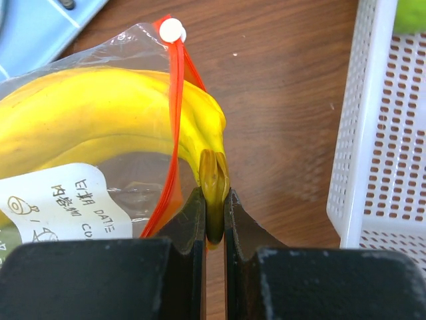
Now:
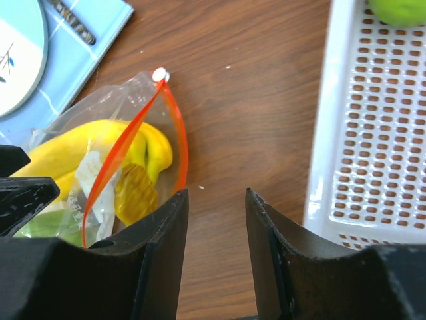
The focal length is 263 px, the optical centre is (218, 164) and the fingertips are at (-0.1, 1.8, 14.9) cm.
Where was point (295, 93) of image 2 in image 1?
[302, 87]
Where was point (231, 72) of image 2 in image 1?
[238, 60]
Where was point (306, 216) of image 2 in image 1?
[349, 215]
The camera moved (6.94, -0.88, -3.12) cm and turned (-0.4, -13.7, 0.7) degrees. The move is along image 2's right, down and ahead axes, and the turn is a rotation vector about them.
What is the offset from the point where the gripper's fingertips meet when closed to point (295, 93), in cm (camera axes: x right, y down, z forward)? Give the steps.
Same point in image 1: (302, 87)
Lens distortion: small
Corrected for the turn = (302, 87) rotated by (0.4, 13.7, -0.7) degrees = (378, 74)
Parallax in x = 378 - 295 = 83 px
Pixels from centre = 378 - 218 = 160 px
Depth = (focal length * move right - pixels from centre * move ahead) / parallax = (263 * 6.94 - 160 * (-3.12)) / 83 = (1825.22 - (-499.2)) / 83 = 2324.42 / 83 = 28.0 cm
Right of the camera = (x - centre x) * depth / focal length = (295 - 218) * 28.0 / 263 = 8.2 cm
Down from the camera = (y - centre y) * depth / focal length = (93 - 164) * 28.0 / 263 = -7.6 cm
Offset = (right, down, depth) - fingertips = (8.2, -7.6, 28.0) - (-0.1, 1.8, 14.9) = (8.3, -9.4, 13.1) cm
Between the fingers? no
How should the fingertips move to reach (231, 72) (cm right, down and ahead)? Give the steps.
Same point in image 1: (238, 60)
Lens distortion: small
Corrected for the turn = (238, 60) rotated by (0.4, 13.7, -0.7) degrees = (302, 52)
Parallax in x = 302 - 231 = 71 px
Pixels from centre = 302 - 218 = 84 px
Depth = (focal length * move right - pixels from centre * move ahead) / parallax = (263 * 6.94 - 84 * (-3.12)) / 71 = (1825.22 - (-262.08)) / 71 = 2087.3 / 71 = 29.4 cm
Right of the camera = (x - centre x) * depth / focal length = (231 - 218) * 29.4 / 263 = 1.5 cm
Down from the camera = (y - centre y) * depth / focal length = (72 - 164) * 29.4 / 263 = -10.3 cm
Offset = (right, down, depth) - fingertips = (1.5, -10.3, 29.4) - (-0.1, 1.8, 14.9) = (1.6, -12.1, 14.5) cm
Between the fingers? no
